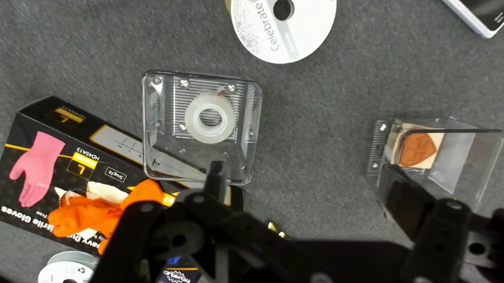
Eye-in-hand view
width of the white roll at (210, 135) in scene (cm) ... 5.3
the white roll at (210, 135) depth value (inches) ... 12.7
